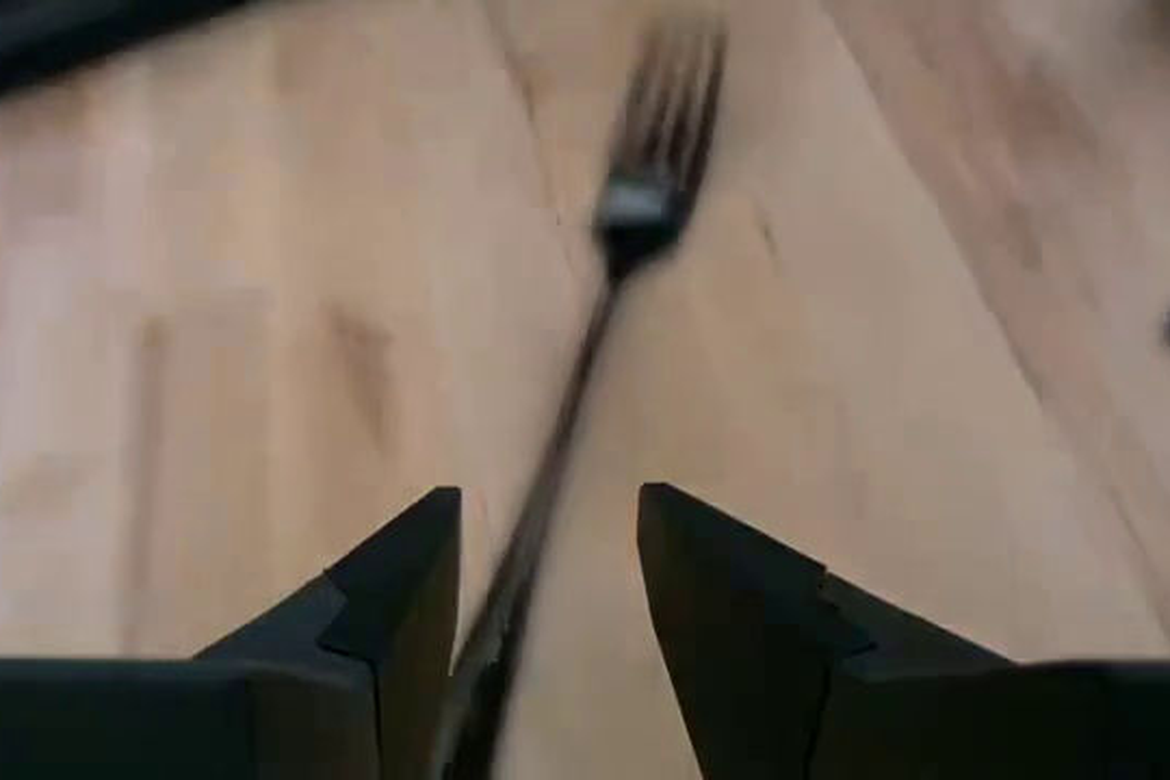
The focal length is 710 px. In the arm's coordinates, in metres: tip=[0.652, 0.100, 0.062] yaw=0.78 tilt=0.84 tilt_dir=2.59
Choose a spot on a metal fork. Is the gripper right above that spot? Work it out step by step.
Metal fork: at (657, 165)
Spot straight below the gripper: (602, 588)
Offset right in the picture ≈ 0.023 m
Offset up in the picture ≈ 0.112 m
Picture right, in the arm's axes = (cos(yaw), sin(yaw)) = (cos(0.78), sin(0.78)) = (0.711, 0.703)
Picture up, in the arm's axes = (-sin(yaw), cos(yaw)) = (-0.703, 0.711)
Move = offset right · picture right + offset up · picture up = 0.023 · (0.711, 0.703) + 0.112 · (-0.703, 0.711) = (-0.062, 0.096) m
Goal = tip + move = (0.652, 0.100) + (-0.062, 0.096) = (0.590, 0.196) m
Length of the move = √((-0.062)² + 0.096²) = 0.114 m
Lined up (within 0.02 m)? 0.114 ≥ 0.02, so no
